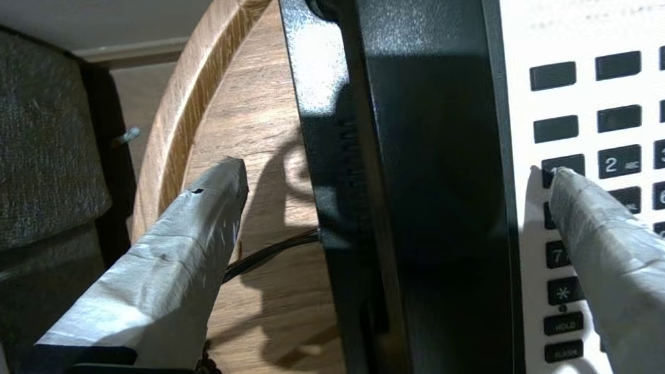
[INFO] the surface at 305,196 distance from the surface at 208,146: 0.048 m
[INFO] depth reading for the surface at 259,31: 0.188 m
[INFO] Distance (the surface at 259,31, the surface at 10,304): 0.518 m
